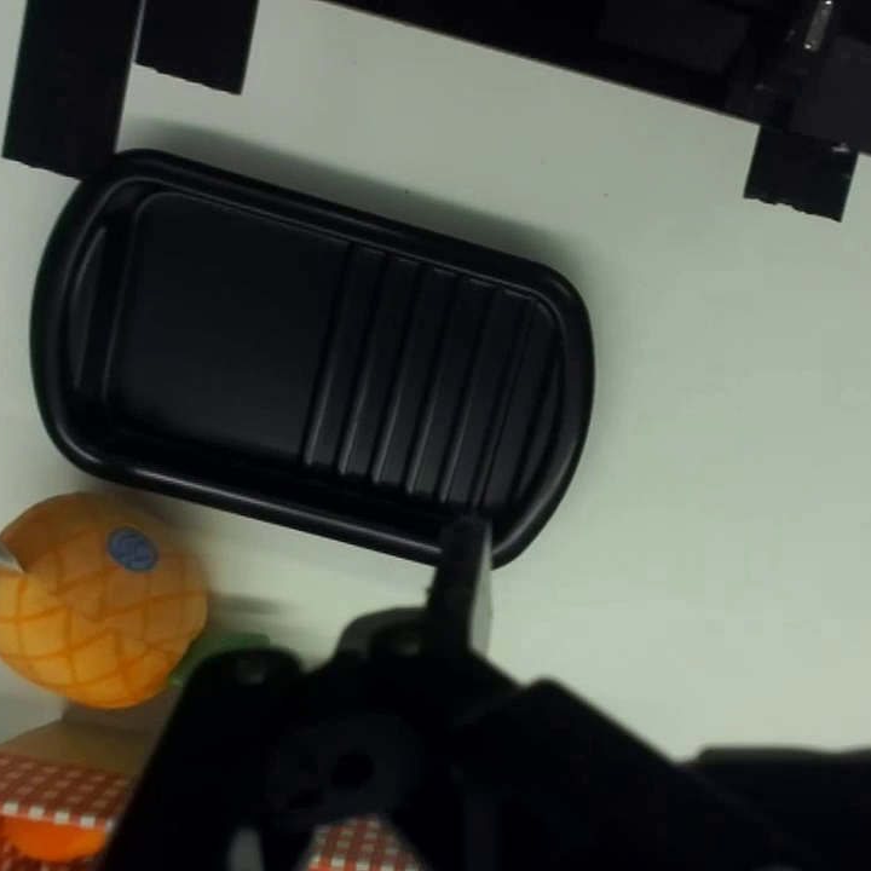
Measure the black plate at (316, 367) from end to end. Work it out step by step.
True span ≈ 25.6 cm
Endpoints: (37, 287), (580, 446)
Span in the image = √((580 − 37)² + (446 − 287)²) = 566 px
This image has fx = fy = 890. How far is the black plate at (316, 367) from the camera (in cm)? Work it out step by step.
Depth = focal length × true span ÷ span in the image = 890 × 25.6 ÷ 566 = 40.3 cm
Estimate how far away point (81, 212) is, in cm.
39.4
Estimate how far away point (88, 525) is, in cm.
39.3
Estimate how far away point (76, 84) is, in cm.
41.2
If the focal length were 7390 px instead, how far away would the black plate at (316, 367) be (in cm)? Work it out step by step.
Depth = focal length × true span ÷ span in the image = 7390 × 25.6 ÷ 566 = 334.2 cm
